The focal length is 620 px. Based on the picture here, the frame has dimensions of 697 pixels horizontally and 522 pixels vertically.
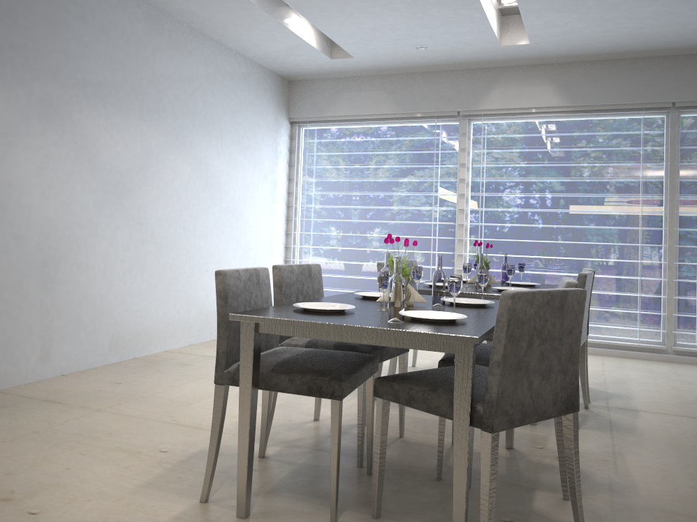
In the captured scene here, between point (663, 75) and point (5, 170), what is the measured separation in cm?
487

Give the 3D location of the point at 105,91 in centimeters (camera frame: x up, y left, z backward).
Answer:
(110, 157, -392)

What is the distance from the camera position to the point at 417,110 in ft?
18.9

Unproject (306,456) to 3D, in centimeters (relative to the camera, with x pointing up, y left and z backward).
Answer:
(-79, 17, -256)

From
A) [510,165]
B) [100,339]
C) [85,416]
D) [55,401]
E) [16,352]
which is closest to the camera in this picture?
[85,416]

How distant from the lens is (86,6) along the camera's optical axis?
3724mm

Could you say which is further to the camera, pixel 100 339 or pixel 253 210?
pixel 253 210

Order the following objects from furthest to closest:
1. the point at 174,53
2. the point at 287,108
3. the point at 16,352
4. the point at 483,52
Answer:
the point at 287,108
the point at 483,52
the point at 174,53
the point at 16,352

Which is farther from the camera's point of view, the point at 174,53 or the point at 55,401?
the point at 174,53

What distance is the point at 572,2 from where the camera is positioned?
155 inches

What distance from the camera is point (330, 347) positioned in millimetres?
2524

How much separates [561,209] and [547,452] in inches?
123

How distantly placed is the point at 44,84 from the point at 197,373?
1.96 m

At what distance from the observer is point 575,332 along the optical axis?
73.8 inches

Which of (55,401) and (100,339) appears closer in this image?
(55,401)

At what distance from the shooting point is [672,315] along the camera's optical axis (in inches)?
201

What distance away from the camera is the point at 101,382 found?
3.63 meters

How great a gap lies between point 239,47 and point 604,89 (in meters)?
3.14

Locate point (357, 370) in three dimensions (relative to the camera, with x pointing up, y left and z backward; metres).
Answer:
(-0.37, -0.03, -2.12)

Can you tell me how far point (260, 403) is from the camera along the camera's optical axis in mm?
3319

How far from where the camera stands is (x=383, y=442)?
2011 mm

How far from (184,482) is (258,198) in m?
3.82

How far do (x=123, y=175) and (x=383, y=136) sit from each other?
2767mm
